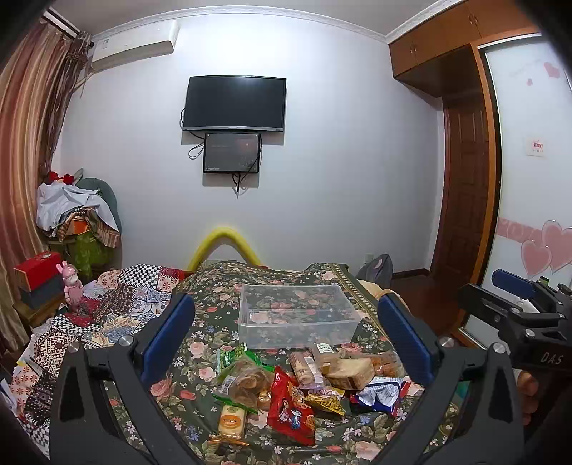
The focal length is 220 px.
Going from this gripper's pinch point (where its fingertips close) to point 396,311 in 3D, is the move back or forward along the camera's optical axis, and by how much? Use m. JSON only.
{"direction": "back", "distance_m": 0.037}

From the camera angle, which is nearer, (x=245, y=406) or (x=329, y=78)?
(x=245, y=406)

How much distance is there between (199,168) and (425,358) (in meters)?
1.621

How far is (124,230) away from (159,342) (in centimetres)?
181.4

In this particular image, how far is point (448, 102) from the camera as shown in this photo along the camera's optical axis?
155.7 cm

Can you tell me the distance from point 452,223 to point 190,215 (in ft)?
7.812

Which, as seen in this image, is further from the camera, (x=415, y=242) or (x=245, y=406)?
(x=415, y=242)

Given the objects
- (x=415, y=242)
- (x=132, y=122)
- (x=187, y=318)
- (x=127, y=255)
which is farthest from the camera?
(x=415, y=242)

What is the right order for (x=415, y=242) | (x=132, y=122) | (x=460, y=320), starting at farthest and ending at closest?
(x=415, y=242) > (x=132, y=122) > (x=460, y=320)

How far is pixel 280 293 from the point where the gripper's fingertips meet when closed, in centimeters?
43.2

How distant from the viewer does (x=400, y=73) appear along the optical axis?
1444 millimetres

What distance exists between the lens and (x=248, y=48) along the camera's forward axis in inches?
49.85

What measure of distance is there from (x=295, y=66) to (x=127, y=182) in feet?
5.212

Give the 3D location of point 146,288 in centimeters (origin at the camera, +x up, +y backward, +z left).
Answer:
(-27.1, -85.8, 65.8)

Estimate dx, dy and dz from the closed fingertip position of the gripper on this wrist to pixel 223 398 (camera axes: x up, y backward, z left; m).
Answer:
(-0.222, -0.125, 0.097)

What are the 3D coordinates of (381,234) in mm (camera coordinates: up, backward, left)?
(-33, -1901, -872)

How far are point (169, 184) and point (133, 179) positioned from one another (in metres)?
0.318

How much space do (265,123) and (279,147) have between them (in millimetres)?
212

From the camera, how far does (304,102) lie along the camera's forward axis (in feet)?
4.841

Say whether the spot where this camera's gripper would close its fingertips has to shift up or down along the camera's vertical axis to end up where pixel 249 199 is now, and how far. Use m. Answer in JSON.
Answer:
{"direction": "up", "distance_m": 0.267}

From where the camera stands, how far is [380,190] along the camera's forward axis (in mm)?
1785

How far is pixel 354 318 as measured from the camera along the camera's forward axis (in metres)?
0.441

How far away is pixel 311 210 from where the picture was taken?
1.698 metres

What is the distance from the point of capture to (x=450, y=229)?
5.824 feet

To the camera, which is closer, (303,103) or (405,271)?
(303,103)

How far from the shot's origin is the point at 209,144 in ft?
4.433

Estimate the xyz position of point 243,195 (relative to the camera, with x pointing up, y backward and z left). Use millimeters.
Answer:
(259, -1564, 310)
